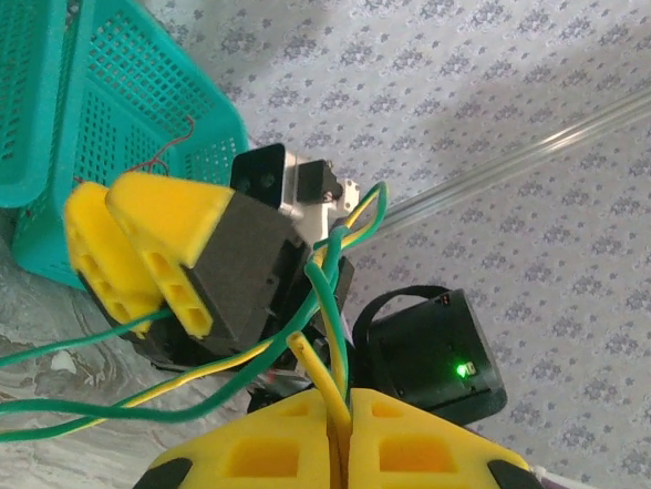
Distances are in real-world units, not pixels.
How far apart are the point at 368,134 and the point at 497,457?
771 mm

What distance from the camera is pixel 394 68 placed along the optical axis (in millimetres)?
685

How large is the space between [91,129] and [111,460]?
0.351 m

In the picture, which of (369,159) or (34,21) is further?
(369,159)

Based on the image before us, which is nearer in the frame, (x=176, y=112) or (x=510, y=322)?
(x=176, y=112)

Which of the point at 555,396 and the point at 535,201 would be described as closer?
the point at 555,396

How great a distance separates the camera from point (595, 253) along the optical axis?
0.805 metres

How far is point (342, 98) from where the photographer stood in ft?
2.344

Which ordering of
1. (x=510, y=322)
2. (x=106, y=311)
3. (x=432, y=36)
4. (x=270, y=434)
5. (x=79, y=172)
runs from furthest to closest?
(x=510, y=322)
(x=432, y=36)
(x=79, y=172)
(x=106, y=311)
(x=270, y=434)

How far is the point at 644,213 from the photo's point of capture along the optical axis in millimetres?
793

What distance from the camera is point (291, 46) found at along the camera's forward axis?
0.616 meters

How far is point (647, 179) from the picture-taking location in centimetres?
81.4

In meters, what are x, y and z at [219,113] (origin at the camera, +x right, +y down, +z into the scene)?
(-0.151, -0.187, 0.626)

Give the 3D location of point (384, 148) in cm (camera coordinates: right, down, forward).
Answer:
(11.4, -18.4, 83.5)

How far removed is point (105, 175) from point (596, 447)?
2.708 feet

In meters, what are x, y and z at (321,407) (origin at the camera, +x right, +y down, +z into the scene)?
(-0.001, 0.030, 0.080)

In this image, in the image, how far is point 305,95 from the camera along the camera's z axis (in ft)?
2.275

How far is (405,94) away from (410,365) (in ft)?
2.000

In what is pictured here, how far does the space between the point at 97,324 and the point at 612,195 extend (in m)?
0.897

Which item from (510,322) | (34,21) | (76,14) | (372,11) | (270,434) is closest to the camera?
(270,434)

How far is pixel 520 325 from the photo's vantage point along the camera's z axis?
81.5 centimetres

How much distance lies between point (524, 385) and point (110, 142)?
76.5 centimetres

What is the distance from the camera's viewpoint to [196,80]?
0.580 metres
